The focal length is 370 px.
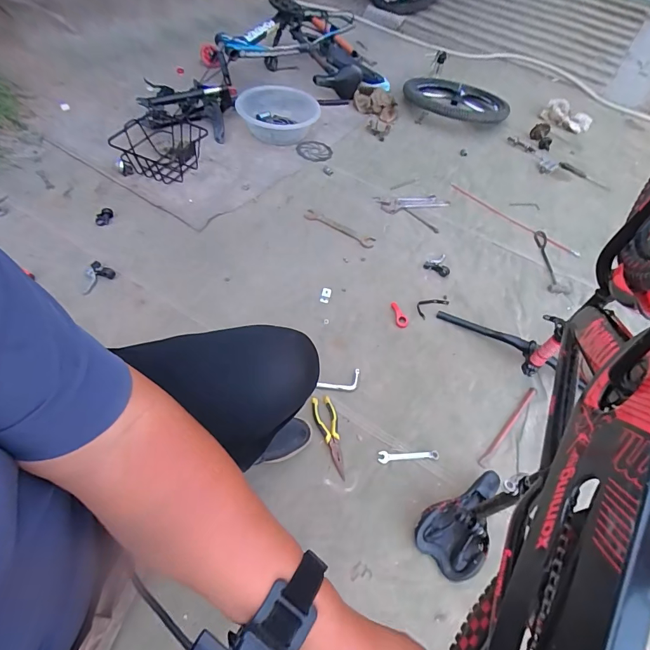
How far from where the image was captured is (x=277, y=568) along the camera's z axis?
0.261 meters

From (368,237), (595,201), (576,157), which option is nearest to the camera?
(368,237)

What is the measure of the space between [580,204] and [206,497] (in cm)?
166.4

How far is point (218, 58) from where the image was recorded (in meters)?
1.843

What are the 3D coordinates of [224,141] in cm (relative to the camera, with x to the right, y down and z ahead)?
(-42.1, -76.9, 153.5)

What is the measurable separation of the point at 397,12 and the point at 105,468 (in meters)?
2.605

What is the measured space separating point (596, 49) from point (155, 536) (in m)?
2.592

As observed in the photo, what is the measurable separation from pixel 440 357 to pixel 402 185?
73.6 cm

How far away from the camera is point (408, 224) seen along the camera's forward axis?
51.32 inches

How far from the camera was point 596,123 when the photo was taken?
172.2 centimetres

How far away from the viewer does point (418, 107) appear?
65.22 inches

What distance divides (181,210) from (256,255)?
36.7 centimetres

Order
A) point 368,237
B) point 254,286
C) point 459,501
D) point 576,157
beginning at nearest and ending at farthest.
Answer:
point 459,501 < point 254,286 < point 368,237 < point 576,157

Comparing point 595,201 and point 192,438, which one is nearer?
point 192,438

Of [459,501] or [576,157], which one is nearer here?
[459,501]

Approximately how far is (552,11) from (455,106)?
904mm

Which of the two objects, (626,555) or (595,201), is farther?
(595,201)

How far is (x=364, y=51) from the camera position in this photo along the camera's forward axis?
207.7 centimetres

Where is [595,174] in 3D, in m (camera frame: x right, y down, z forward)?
(1.107, -0.614, 1.499)

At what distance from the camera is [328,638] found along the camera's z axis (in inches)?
9.80

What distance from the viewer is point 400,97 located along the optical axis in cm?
161.3

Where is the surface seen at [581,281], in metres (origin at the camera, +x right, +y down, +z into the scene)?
(0.831, -0.141, 1.187)

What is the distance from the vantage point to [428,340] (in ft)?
3.351
